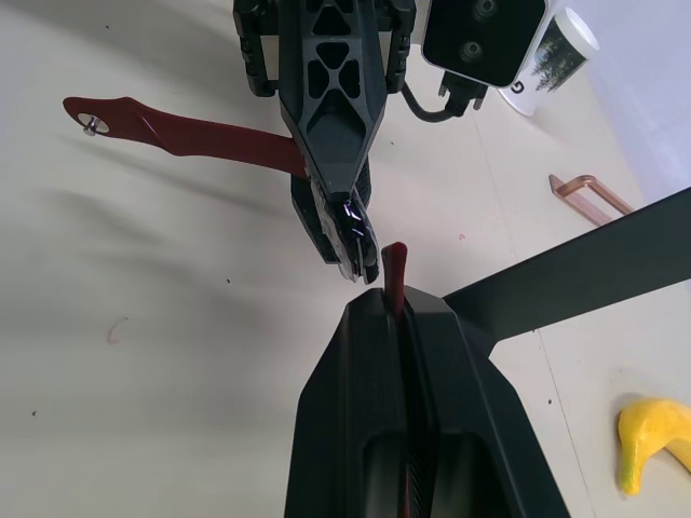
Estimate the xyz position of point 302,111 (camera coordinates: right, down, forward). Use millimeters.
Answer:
(-10, -34, 101)

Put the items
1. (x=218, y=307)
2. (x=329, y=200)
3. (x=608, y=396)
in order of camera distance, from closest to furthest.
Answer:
(x=329, y=200) < (x=218, y=307) < (x=608, y=396)

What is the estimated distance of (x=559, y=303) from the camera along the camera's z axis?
0.199 meters

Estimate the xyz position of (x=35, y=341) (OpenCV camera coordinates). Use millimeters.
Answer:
(-98, 27, 134)

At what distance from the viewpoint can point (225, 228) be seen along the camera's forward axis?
19.2 centimetres

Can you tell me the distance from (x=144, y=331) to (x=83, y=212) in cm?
5.1

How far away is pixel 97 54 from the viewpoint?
19.2cm

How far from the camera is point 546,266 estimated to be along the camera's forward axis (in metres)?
0.183

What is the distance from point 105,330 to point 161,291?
0.079 ft

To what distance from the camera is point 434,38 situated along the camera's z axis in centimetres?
15.8

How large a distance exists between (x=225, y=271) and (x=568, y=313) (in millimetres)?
160

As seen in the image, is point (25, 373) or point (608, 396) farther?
point (608, 396)

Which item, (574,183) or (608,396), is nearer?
(608,396)

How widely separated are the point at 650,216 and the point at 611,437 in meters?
0.234

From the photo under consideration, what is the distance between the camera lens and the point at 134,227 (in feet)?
0.551

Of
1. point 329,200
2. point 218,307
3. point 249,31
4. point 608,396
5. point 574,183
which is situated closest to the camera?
point 329,200

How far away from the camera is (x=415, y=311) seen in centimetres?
7.7

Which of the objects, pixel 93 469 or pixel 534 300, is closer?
pixel 93 469

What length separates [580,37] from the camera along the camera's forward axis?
1.446ft

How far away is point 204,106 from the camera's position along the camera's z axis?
0.215 meters

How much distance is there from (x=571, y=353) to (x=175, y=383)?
29.2 centimetres

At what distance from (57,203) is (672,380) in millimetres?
501

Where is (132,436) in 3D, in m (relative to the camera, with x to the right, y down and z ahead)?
(-0.069, 0.059, 0.138)
